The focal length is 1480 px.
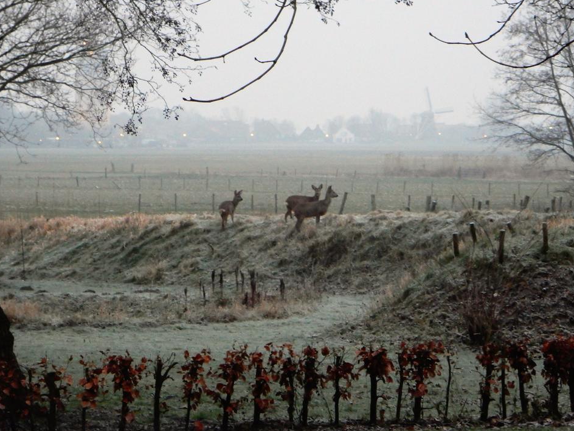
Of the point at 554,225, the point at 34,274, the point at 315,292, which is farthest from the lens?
the point at 34,274

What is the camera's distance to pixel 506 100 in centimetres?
7989

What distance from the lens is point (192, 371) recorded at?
54.7 feet

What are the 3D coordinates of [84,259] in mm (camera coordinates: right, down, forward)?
(-8458, 1844, 61937)

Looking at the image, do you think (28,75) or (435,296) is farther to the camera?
(28,75)

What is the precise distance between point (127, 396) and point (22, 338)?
45.5ft

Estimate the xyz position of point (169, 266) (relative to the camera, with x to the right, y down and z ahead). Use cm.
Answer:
(-452, 195, 5681)

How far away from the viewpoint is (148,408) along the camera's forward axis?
61.7 feet

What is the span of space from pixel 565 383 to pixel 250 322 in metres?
15.7

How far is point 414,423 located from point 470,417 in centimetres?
104

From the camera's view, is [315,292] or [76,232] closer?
[315,292]

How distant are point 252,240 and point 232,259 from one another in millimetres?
2654

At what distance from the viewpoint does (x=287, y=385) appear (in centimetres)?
1757

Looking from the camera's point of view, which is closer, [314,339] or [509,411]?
[509,411]

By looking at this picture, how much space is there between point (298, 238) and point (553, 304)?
26.8 meters

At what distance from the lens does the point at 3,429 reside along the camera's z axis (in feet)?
54.6

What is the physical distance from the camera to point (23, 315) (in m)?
34.2

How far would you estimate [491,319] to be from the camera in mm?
27634

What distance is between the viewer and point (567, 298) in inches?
1175

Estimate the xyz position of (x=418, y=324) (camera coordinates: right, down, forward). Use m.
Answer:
(2.72, 2.25, 30.70)

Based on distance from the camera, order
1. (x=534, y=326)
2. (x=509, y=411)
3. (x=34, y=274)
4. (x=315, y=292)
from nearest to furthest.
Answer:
(x=509, y=411) → (x=534, y=326) → (x=315, y=292) → (x=34, y=274)

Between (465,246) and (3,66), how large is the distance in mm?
13579

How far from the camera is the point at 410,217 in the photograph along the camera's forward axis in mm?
53998
